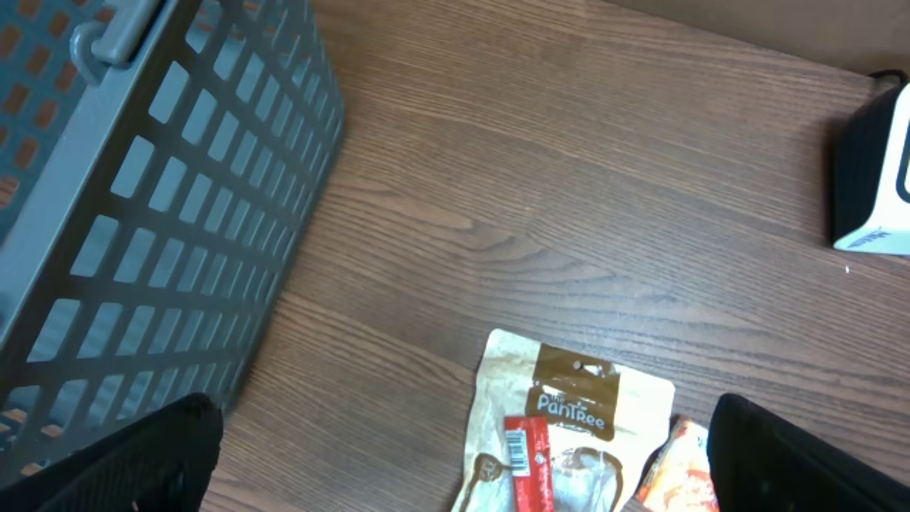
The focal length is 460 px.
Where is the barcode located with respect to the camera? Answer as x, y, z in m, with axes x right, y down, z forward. (0.046, 0.140, 0.357)
